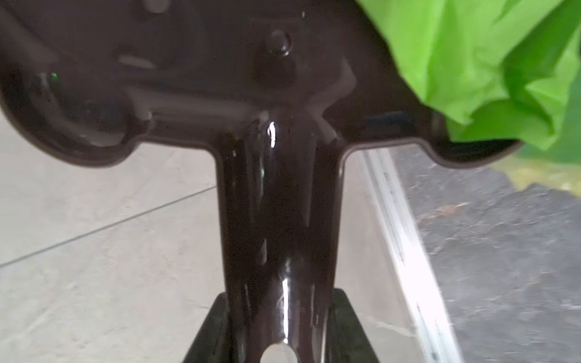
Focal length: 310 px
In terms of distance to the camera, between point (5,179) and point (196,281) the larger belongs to point (196,281).
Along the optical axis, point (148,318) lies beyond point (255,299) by 0.207 m.
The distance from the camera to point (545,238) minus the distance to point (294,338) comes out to 0.241 m.
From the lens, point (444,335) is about 0.433 m away.
